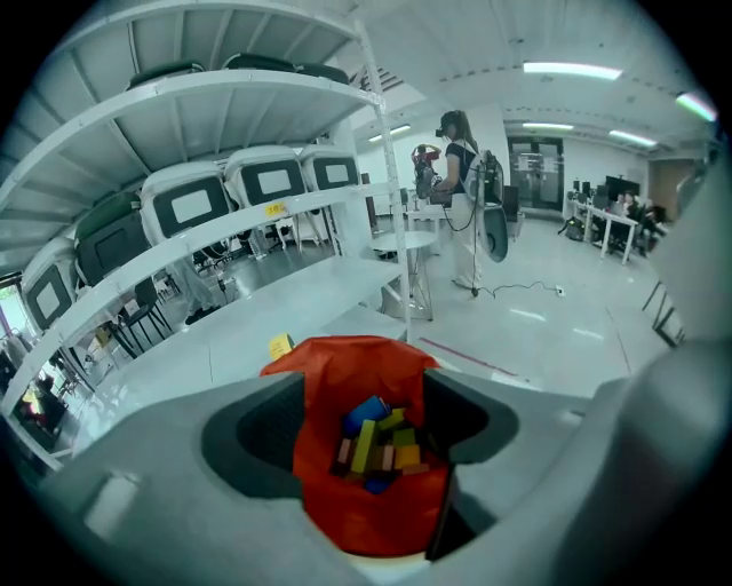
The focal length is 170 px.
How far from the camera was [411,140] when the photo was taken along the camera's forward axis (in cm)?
323.0

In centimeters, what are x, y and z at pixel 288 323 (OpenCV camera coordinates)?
(-28.6, 13.5, 60.7)

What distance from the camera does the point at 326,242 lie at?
128.82 inches

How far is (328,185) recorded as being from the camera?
69.1 centimetres

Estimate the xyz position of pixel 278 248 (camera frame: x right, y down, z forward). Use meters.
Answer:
(-2.086, -0.933, 3.843)

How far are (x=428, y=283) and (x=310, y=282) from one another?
1.425 m

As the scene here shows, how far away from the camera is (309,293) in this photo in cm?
80.7

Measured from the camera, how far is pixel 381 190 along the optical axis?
694mm

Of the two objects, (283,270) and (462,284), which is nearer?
(462,284)

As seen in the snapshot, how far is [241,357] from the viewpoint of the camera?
465 millimetres

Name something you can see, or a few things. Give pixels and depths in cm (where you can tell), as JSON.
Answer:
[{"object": "red container", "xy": [331, 370], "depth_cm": 16.2}, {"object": "toy blocks", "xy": [364, 445]}]

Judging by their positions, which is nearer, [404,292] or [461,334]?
[404,292]

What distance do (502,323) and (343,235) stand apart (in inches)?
56.90

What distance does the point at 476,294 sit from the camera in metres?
1.519

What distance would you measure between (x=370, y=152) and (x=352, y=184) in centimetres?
437.6

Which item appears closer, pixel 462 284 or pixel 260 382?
pixel 260 382

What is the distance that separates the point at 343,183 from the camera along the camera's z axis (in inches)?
29.20

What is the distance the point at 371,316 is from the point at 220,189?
115.6 centimetres
